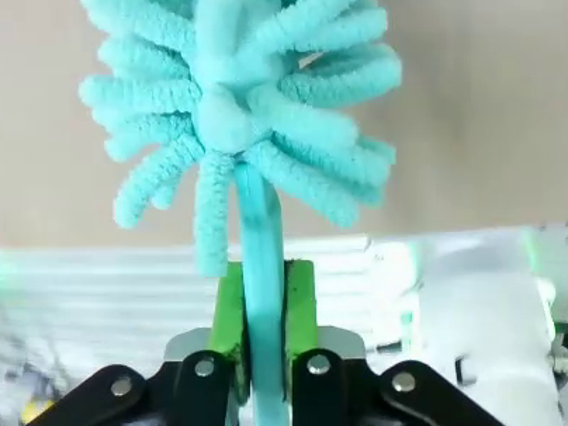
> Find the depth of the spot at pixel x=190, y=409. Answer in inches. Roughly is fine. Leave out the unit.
4
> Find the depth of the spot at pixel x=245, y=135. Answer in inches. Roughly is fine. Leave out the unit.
4
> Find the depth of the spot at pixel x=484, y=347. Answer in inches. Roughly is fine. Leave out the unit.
16
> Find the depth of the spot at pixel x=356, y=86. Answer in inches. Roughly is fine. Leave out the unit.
4
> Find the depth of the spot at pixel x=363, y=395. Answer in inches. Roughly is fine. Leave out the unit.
4
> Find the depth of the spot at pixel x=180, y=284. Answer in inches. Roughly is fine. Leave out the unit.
24
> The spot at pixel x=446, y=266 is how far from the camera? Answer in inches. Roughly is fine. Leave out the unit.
20
